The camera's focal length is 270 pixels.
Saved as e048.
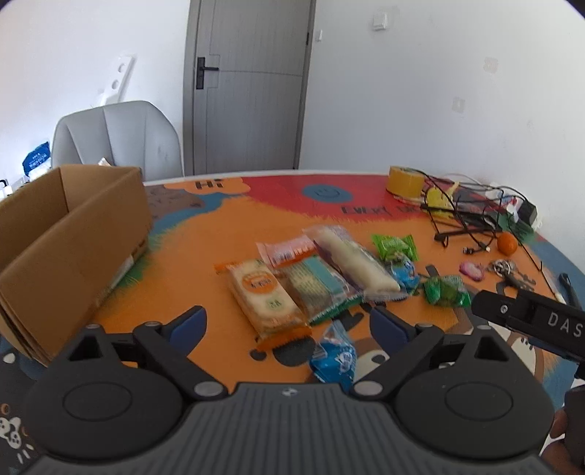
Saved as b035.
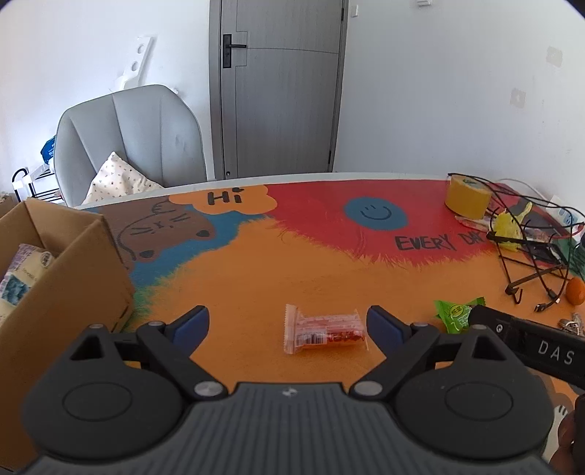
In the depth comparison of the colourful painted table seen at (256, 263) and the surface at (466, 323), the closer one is the surface at (466, 323).
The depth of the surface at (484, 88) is 59.1 cm.
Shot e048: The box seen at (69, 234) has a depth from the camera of 15.9 cm.
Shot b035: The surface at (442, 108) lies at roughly 81.5 cm from the camera.
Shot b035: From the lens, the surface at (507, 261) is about 29.9 cm away.
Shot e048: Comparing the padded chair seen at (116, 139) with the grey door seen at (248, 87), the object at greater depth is the grey door.
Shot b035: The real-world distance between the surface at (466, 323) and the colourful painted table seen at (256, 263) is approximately 21.3 cm.
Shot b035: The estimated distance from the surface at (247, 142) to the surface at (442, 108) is 129.4 cm.
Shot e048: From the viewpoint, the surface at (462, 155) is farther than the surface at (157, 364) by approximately 67.1 cm.
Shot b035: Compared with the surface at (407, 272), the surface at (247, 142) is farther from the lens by 148.1 cm.
